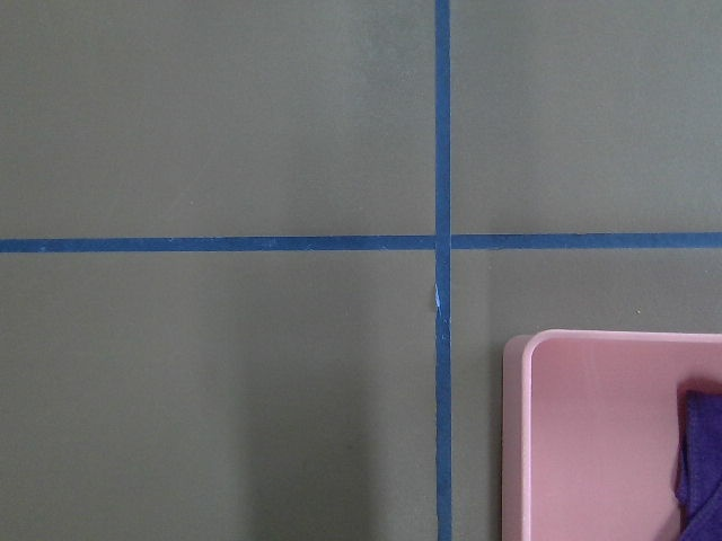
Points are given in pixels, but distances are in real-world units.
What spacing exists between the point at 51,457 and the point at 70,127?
24.0cm

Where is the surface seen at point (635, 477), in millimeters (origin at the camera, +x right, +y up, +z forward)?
(177, -135, 337)

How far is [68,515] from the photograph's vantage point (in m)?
0.369

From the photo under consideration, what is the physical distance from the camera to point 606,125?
353 millimetres

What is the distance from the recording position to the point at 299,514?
0.356m

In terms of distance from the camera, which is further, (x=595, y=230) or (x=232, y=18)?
(x=232, y=18)

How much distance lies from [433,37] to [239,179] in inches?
6.67

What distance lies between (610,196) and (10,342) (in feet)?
1.434

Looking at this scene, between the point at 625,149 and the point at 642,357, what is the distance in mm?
139

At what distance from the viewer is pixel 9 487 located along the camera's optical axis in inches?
14.72

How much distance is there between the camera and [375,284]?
36.0 centimetres

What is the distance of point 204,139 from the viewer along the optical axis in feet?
1.234

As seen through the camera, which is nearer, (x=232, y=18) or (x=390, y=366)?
(x=390, y=366)

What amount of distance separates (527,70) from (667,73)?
0.304 feet

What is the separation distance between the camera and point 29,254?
0.383m

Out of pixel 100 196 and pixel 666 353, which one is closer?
pixel 666 353

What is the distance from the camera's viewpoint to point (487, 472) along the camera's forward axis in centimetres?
34.7

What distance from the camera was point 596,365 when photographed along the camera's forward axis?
13.49 inches

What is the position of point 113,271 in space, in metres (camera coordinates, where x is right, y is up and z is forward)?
(-0.180, -0.002, 0.377)

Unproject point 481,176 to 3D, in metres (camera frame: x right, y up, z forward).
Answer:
(0.082, 0.064, 0.358)

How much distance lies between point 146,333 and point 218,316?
0.177 feet
